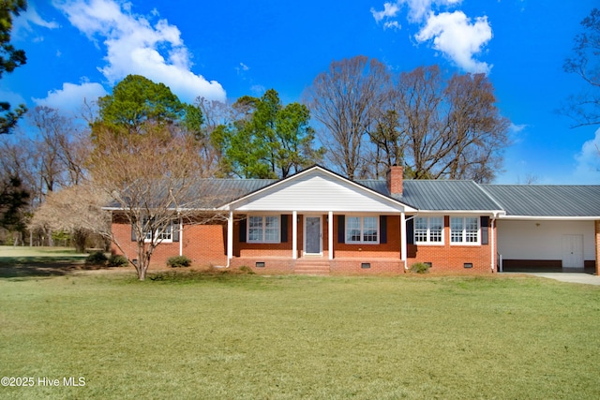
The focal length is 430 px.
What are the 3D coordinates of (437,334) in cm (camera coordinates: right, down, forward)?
(248, 244, 771)

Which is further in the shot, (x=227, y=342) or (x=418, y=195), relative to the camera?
(x=418, y=195)

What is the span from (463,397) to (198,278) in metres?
13.0

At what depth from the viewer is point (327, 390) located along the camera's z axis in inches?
198

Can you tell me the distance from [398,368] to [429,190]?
18119mm

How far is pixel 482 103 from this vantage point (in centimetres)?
3459

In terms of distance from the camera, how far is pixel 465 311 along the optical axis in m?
10.1

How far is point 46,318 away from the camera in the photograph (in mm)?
8539

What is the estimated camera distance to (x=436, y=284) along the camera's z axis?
15555 mm

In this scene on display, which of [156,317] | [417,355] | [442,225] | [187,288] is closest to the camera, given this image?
[417,355]

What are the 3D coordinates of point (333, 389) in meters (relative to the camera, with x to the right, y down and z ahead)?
(0.39, 2.24, 5.05)

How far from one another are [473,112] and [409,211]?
63.0 feet

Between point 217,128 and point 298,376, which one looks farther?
point 217,128

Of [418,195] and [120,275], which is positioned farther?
[418,195]

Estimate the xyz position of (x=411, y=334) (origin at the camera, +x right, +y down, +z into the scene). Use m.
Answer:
(1.99, 2.42, 7.67)

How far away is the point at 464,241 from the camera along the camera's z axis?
20344 millimetres

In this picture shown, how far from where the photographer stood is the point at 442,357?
6340 mm

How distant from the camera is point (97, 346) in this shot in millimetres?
6652

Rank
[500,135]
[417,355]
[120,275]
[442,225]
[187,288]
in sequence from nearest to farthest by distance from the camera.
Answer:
[417,355], [187,288], [120,275], [442,225], [500,135]

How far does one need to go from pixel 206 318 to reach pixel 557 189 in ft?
73.8

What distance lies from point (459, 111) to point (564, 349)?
30926 mm

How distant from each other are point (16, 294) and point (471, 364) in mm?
11614

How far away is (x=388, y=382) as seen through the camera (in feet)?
17.4
